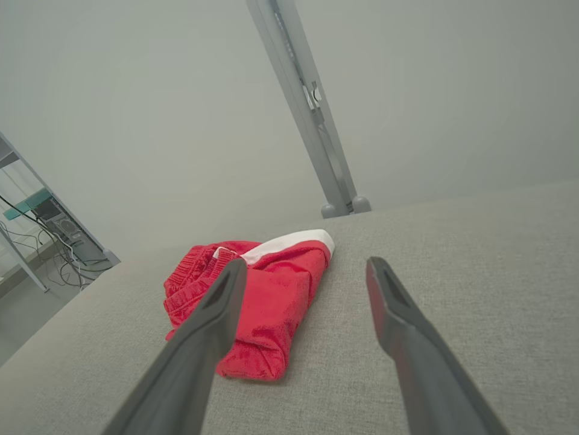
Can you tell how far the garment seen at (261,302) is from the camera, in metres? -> I'd say 0.240 metres.
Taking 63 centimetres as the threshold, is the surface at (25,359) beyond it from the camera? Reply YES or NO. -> NO
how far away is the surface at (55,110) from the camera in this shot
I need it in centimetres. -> 75.9 centimetres, roughly.
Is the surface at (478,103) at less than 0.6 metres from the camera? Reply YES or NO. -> YES
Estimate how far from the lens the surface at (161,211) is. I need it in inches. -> Its depth is about 34.8 inches.
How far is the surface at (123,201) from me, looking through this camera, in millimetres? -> The depth is 903 millimetres.
